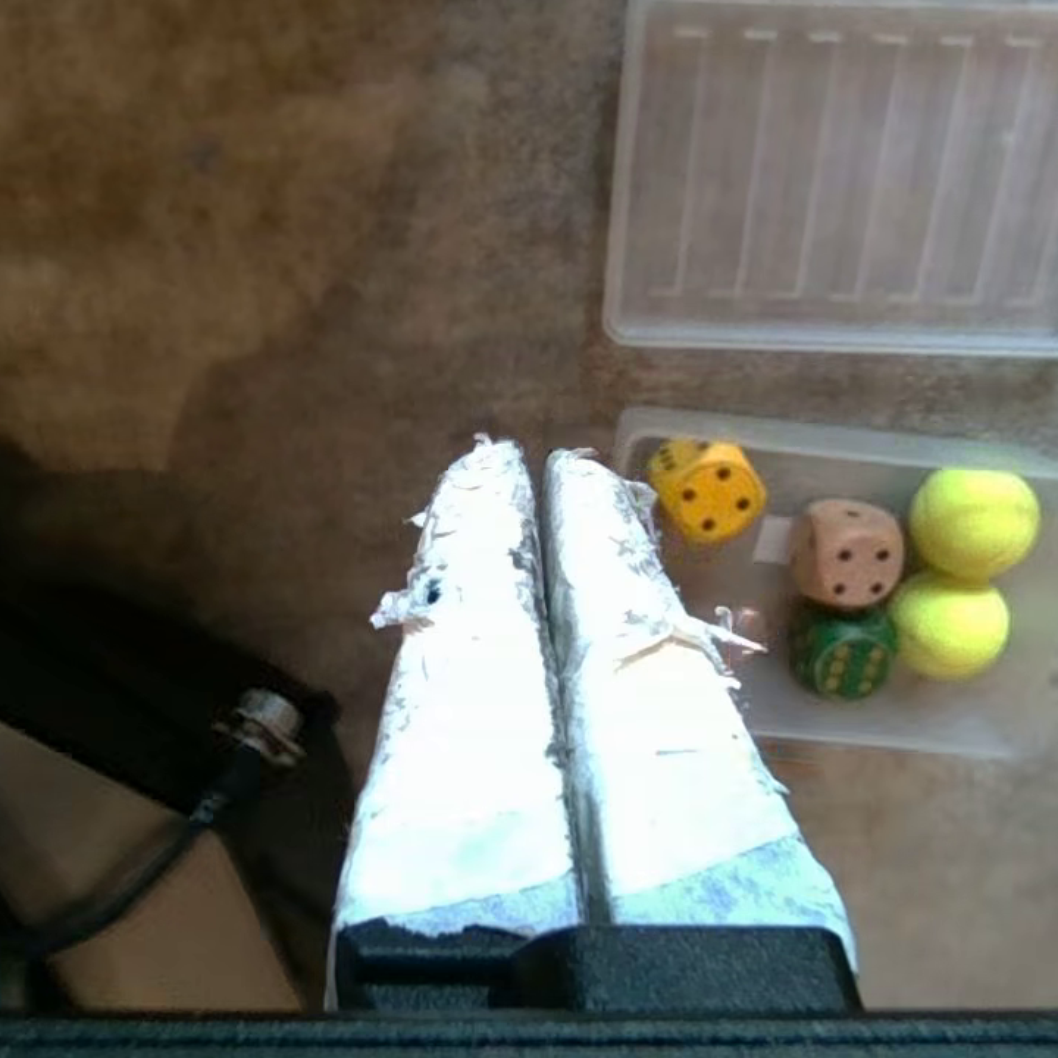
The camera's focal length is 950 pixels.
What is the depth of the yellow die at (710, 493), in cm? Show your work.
Actual size ~ 6.2 cm
Endpoints: (676, 440), (737, 534)
Size in pixels = sqrt((737 - 676)**2 + (534 - 440)**2) = 112 px
Distance = focal length * actual size / size in pixels = 950 * 6.2 / 112 = 52.6 cm
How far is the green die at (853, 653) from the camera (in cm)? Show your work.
Actual size ~ 5.9 cm
Endpoints: (789, 652), (893, 654)
Size in pixels = sqrt((893 - 789)**2 + (654 - 652)**2) = 104 px
Distance = focal length * actual size / size in pixels = 950 * 5.9 / 104 = 53.9 cm
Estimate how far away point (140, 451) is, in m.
0.575
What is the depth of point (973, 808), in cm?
67.6
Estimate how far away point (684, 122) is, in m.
0.491
